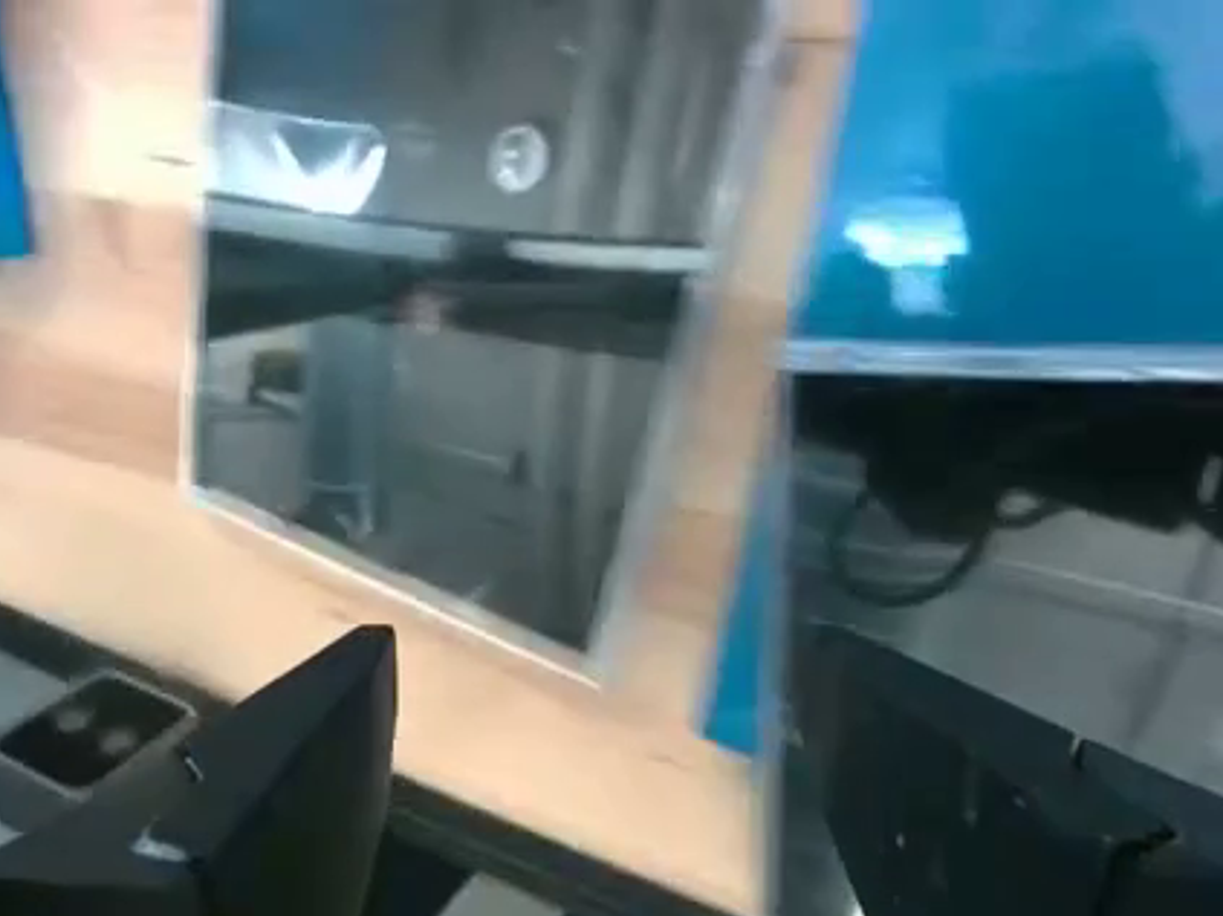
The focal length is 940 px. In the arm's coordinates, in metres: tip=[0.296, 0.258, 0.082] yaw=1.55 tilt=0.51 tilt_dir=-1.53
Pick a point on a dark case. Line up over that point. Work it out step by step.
Dark case: pixel (1053, 590)
Spot straight below the gripper: (801, 472)
Offset right in the image ~ 0.045 m
Offset up in the image ~ -0.011 m
Image right, in the arm's axes = (cos(yaw), sin(yaw)) = (cos(1.55), sin(1.55)) = (0.021, 1.000)
Image up, in the arm's axes = (-sin(yaw), cos(yaw)) = (-1.000, 0.021)
Move = offset right * image right + offset up * image up = 0.045 * (0.021, 1.000) + (-0.011) * (-1.000, 0.021) = (0.012, 0.045) m
Target = tip + move = (0.296, 0.258) + (0.012, 0.045) = (0.308, 0.303) m
Distance to move = sqrt(0.012**2 + 0.045**2) = 0.047 m
Lined up to begin with (within 0.02 m)? 0.047 >= 0.02, so no
